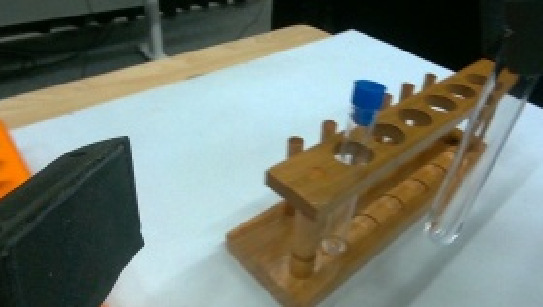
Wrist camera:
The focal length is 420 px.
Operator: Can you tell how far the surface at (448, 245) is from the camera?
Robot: 29 cm
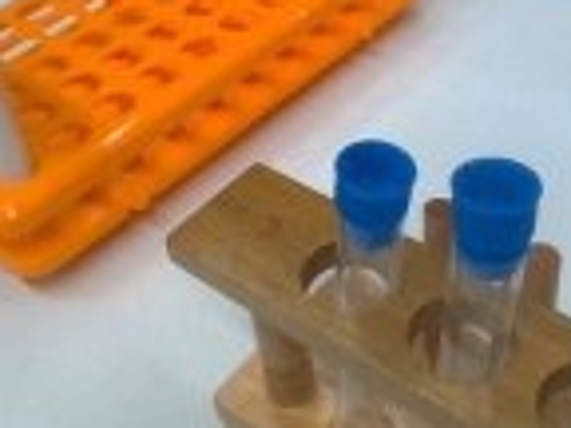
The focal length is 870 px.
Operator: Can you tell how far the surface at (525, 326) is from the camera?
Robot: 19 cm
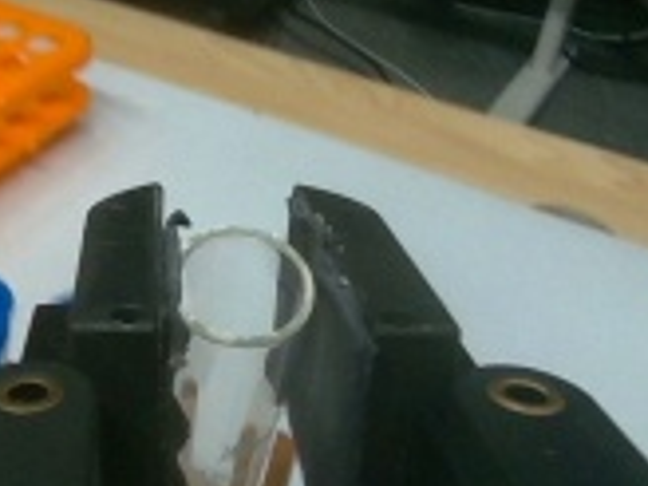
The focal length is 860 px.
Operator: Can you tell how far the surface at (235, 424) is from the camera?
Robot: 8 cm
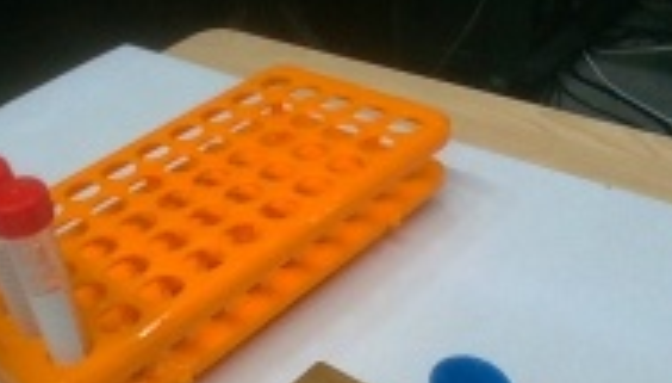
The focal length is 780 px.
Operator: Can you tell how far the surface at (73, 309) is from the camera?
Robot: 26 cm
